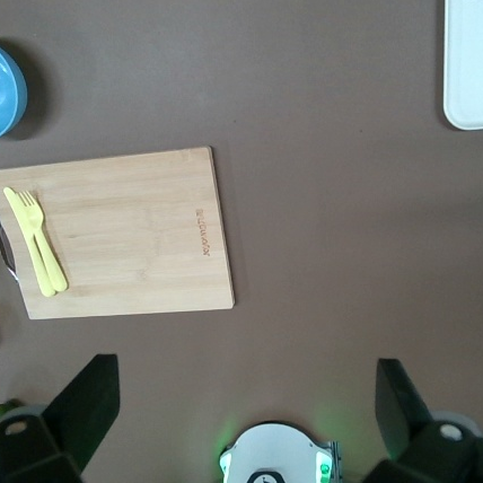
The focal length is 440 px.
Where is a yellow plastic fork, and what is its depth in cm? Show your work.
Pixel: (35, 214)
Opposite edges: (25, 190), (63, 290)
Size in the image = √((63 - 25)² + (290 - 190)²) = 107 px
True size ≈ 15.5 cm
Distance from the camera = focal length × true size / size in the image = 440 × 15.5 / 107 = 63.7 cm
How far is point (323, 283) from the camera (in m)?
0.638
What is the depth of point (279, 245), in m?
0.627
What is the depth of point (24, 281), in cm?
66.5
